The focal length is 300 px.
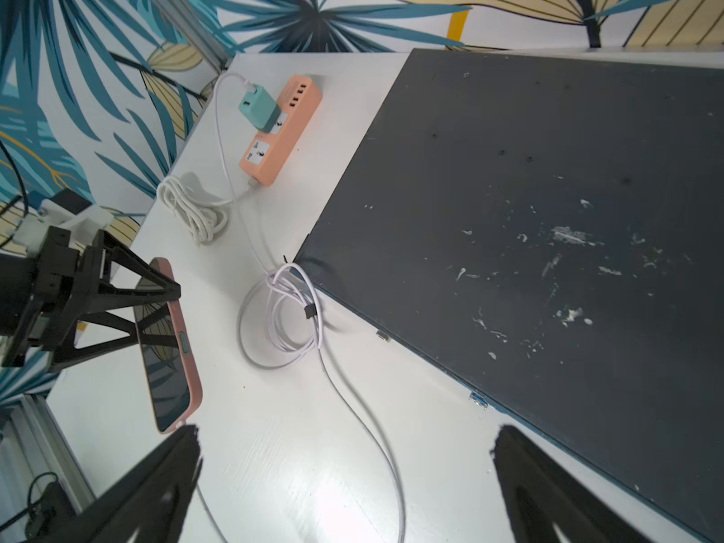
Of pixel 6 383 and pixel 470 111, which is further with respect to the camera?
pixel 6 383

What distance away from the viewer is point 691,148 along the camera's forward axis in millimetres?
233

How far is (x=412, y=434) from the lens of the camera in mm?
285

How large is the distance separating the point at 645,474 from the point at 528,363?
0.260 feet

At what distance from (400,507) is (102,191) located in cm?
68.0

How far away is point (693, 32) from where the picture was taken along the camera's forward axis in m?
0.302

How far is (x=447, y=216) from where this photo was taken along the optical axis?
0.288 metres

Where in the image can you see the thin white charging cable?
(380, 449)

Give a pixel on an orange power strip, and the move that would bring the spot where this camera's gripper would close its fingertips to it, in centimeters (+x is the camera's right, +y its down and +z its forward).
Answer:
(282, 131), offset (-11.0, -23.7, 33.4)

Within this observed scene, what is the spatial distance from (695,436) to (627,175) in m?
0.167

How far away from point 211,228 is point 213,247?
29 mm

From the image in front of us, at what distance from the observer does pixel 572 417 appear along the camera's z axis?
0.214 metres

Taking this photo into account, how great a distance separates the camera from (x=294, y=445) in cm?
32.1

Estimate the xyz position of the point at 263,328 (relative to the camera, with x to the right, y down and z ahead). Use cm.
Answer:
(-12.6, 6.7, 38.0)

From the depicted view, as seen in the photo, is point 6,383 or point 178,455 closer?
point 178,455

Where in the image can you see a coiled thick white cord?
(195, 211)

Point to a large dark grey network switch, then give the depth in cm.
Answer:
(576, 211), 25.0 cm

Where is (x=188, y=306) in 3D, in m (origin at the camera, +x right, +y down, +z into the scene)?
(-0.259, 0.048, 0.441)

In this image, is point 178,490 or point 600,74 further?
point 600,74

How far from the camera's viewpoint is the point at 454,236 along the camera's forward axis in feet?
0.919

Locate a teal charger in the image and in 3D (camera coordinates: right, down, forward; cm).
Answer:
[258,110], at (-14.3, -20.7, 40.8)

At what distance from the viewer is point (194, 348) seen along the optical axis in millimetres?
413
